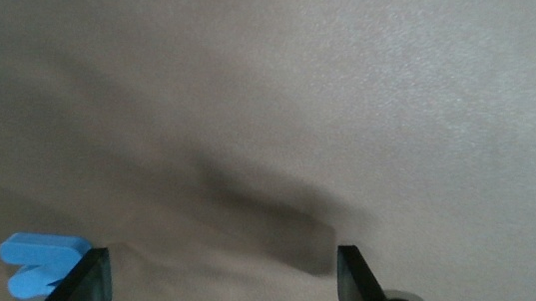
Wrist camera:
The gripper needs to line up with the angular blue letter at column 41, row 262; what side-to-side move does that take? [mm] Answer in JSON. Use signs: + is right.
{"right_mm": -68}
